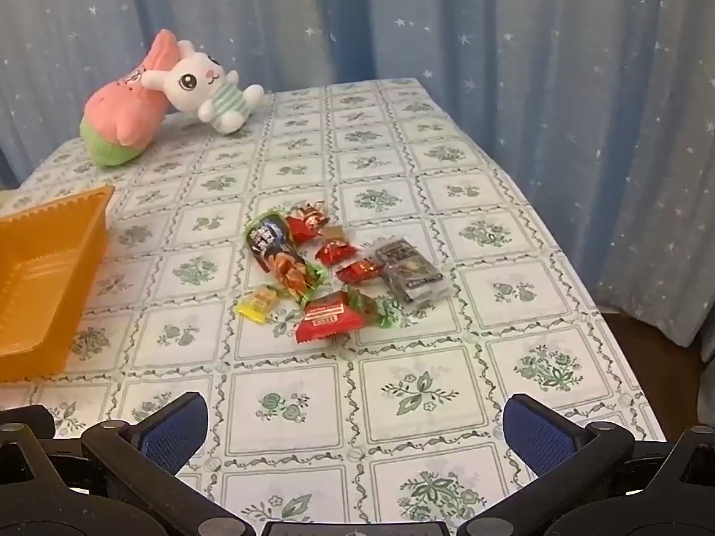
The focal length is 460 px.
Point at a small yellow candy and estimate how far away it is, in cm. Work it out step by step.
Position in the image: (256, 304)
Edges: (248, 318), (267, 285)
Apparent size = √((267 - 248)² + (318 - 285)²) = 38 px
Real size ≈ 3.5 cm
Depth = focal length · real size / apparent size = 460 · 3.5 / 38 = 42.4 cm
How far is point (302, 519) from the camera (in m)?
0.263
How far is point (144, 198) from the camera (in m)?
0.589
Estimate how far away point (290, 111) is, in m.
0.761
